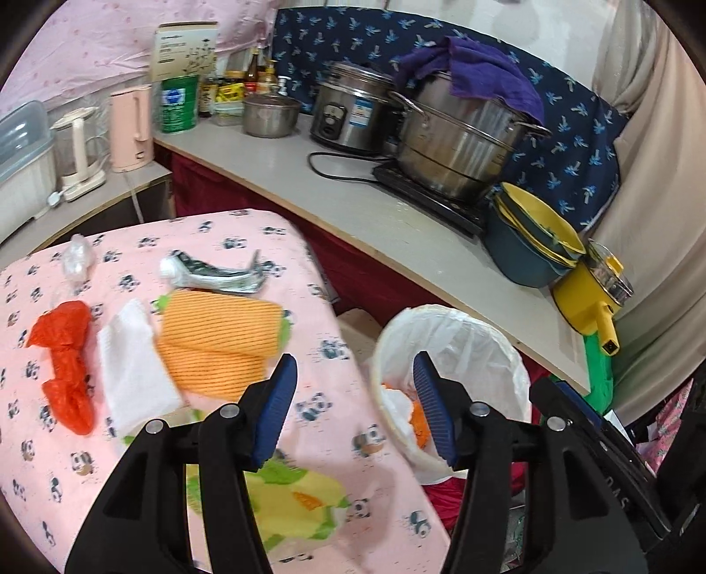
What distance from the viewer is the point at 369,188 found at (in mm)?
583

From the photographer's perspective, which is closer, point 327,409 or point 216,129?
point 327,409

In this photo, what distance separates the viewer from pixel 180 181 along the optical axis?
2.285 ft

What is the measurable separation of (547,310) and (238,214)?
2.113 ft

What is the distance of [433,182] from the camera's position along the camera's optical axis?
1.798 ft

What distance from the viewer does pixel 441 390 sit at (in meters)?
0.089

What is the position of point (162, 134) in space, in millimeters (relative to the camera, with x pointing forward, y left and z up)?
(593, 599, 474)

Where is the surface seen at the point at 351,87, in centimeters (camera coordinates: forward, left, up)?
(58.5, 0.7, 53.1)

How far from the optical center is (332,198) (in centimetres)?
50.6

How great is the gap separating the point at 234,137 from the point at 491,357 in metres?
0.834

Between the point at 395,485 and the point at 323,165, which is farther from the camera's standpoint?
the point at 323,165

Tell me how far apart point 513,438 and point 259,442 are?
0.258 ft

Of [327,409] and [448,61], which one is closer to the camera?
[327,409]

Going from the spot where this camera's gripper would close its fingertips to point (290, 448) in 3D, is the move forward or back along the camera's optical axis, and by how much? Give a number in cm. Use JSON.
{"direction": "forward", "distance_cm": 9.2}

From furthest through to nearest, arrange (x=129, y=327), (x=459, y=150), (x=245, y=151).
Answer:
(x=245, y=151), (x=459, y=150), (x=129, y=327)

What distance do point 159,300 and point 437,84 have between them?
0.598 m

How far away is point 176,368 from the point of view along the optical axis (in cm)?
23.1

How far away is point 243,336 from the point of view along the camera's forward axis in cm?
25.1

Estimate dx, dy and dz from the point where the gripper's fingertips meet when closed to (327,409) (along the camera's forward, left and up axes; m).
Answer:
(0.130, 0.027, -0.093)

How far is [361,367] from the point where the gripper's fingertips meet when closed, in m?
0.196

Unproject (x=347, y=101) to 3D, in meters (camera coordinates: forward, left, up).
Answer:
(0.602, 0.017, 0.490)

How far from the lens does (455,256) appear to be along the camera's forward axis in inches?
19.23

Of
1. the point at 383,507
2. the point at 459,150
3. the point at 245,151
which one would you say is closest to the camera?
the point at 383,507

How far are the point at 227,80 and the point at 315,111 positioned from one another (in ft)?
1.467

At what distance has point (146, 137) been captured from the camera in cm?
47.6

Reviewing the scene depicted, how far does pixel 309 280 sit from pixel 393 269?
137 mm

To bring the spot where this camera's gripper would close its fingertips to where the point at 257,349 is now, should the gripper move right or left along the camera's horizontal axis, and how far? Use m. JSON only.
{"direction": "left", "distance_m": 0.095}
